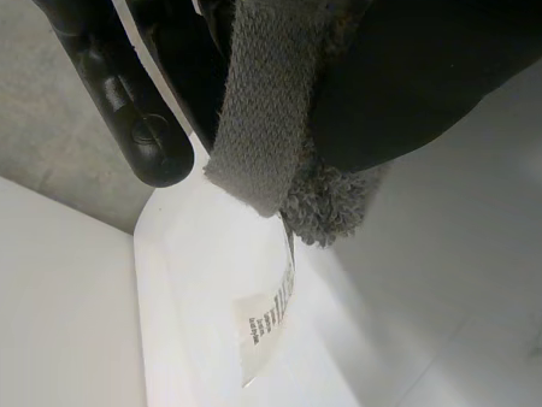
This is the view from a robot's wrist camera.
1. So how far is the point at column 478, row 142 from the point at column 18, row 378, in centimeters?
44.3 centimeters.
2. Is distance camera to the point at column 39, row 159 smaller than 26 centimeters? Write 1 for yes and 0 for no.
0
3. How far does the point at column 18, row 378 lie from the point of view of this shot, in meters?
0.442 meters.
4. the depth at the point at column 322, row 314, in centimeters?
22.7 centimeters.
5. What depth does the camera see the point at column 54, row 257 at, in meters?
0.668 meters.
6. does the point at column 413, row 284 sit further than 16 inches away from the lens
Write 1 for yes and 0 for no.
0
